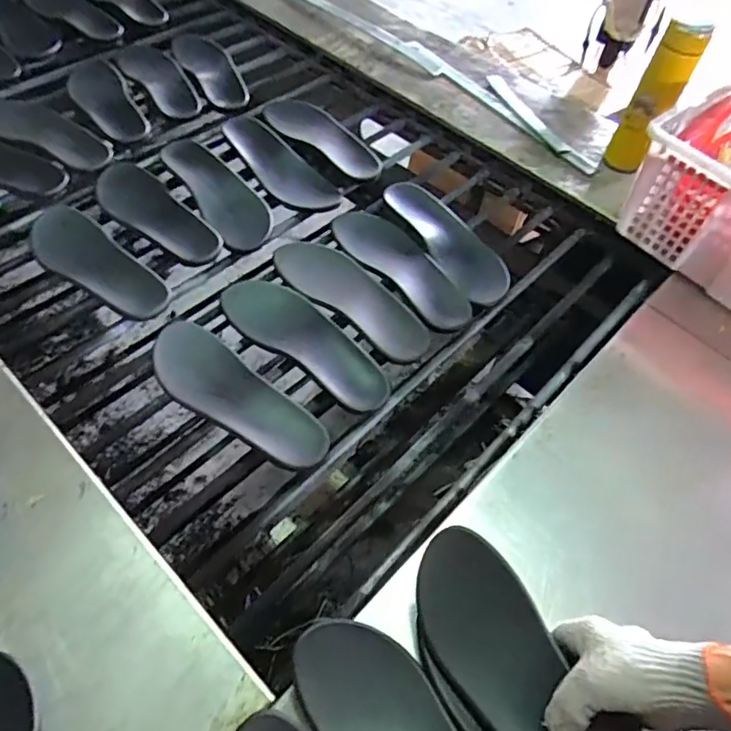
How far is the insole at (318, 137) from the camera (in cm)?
95.7
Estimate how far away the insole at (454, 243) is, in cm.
82.5
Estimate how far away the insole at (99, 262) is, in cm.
76.8
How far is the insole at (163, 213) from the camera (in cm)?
82.5
